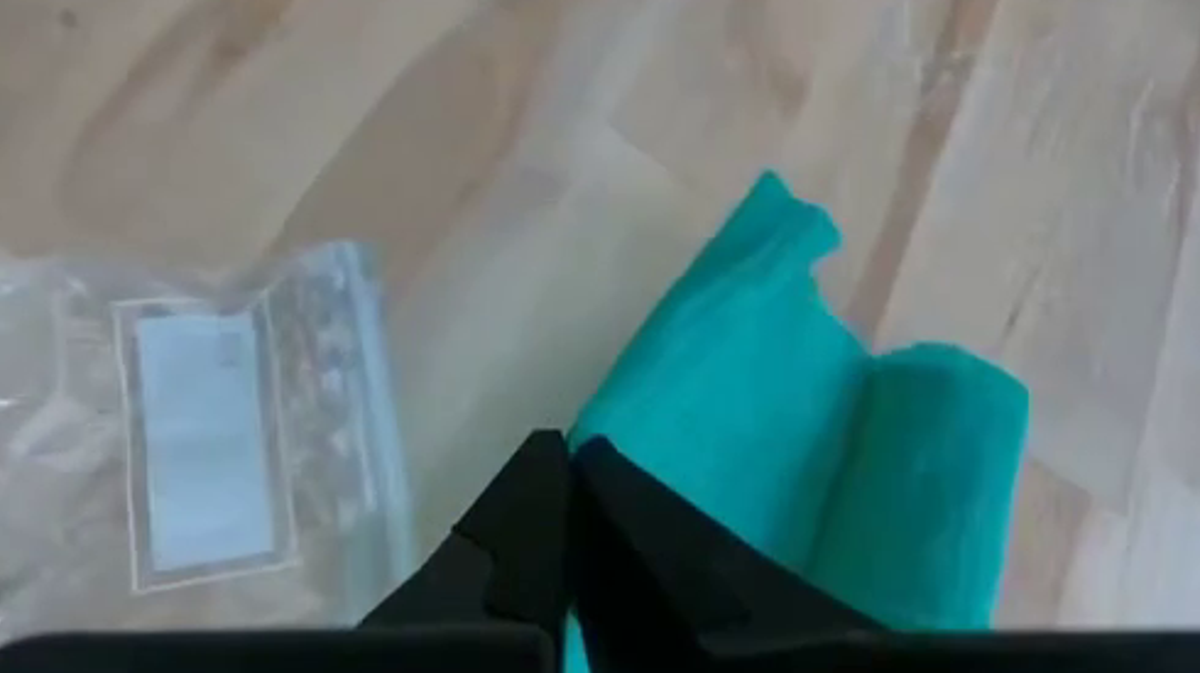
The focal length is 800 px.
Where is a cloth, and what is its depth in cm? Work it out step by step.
Pixel: (841, 449)
Edge pixels: (661, 300), (1004, 543)
Size in the image = sqrt((1004 - 661)**2 + (543 - 300)**2) = 420 px
True size ~ 8.9 cm
Depth = focal length * true size / size in the image = 800 * 8.9 / 420 = 17.0 cm
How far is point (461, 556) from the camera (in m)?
0.070
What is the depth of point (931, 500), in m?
0.169
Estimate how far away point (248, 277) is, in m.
0.156
